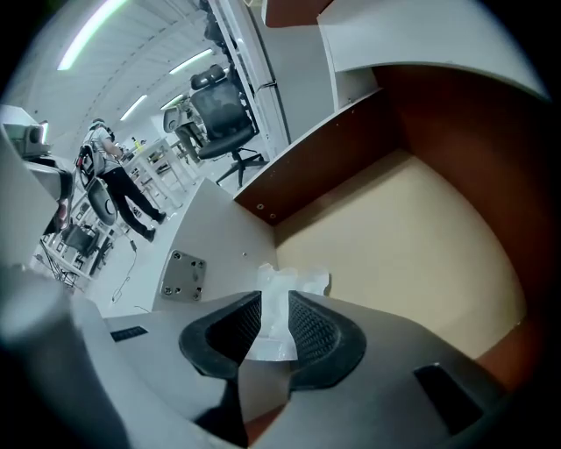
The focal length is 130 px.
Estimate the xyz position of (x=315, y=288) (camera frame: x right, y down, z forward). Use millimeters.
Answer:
(42, 72, 144)

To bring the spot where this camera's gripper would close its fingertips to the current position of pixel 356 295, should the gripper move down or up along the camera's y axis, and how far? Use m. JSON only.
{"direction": "down", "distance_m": 0.022}

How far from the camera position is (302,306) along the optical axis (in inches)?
3.36

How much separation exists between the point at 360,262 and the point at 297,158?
15.2cm

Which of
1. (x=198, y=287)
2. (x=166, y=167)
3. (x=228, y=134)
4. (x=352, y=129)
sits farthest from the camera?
(x=166, y=167)

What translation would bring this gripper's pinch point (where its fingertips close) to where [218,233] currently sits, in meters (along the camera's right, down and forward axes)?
(-0.064, -0.044, 0.042)

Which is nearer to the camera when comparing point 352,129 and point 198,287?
point 198,287

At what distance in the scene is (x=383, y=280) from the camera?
4.36 inches

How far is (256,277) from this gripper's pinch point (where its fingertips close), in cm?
5.8

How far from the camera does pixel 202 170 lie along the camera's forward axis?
2107 mm

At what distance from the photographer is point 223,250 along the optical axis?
0.14m

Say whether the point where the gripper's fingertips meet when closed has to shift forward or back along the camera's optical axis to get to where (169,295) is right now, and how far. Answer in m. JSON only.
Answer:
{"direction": "back", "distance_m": 0.029}

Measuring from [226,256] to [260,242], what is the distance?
7.1cm

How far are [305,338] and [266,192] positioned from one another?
7.28 inches

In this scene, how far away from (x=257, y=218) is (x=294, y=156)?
0.12 meters

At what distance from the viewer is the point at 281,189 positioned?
200mm

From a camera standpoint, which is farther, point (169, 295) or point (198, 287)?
point (198, 287)

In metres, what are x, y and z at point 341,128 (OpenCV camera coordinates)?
(0.080, -0.125, 0.138)

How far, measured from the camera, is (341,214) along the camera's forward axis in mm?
177

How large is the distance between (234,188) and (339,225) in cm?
133.4

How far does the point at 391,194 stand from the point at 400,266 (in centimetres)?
9.3

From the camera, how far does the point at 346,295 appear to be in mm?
127

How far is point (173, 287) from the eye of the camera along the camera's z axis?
0.269 feet

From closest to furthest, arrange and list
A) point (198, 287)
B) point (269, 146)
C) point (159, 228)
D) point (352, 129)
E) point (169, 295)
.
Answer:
point (169, 295)
point (198, 287)
point (352, 129)
point (269, 146)
point (159, 228)

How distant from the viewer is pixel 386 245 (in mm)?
124

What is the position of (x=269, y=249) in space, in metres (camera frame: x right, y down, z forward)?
(-0.015, 0.038, 0.212)

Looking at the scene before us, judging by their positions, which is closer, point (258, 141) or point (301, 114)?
point (301, 114)
